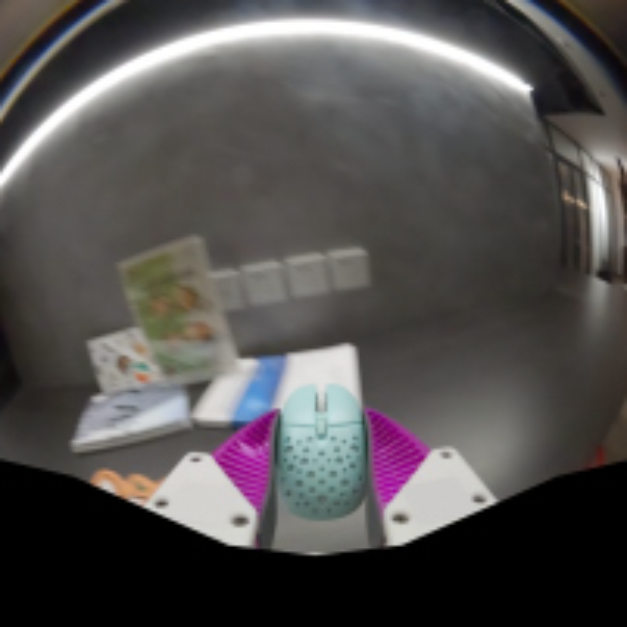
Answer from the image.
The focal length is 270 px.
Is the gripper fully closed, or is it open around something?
Open around an object
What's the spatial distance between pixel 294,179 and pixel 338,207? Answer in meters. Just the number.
0.121
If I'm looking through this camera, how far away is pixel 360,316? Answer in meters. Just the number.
0.690
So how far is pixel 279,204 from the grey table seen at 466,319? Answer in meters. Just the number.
0.598
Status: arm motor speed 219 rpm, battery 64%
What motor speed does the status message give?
219 rpm
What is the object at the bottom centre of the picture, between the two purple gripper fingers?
A computer mouse
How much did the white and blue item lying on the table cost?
Can't tell from the photo
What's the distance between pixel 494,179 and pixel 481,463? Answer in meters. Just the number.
0.789
